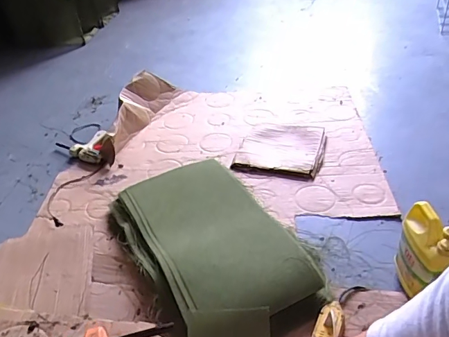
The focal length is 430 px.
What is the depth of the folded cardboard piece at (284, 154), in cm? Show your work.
Opposite edges: (240, 144), (324, 154)
Real span: about 29.7 cm
Span in the image = sqrt((324 - 240)^2 + (154 - 144)^2) = 85 px
Distance from the camera = focal length * real span / span in the image = 430 * 29.7 / 85 = 150.2 cm
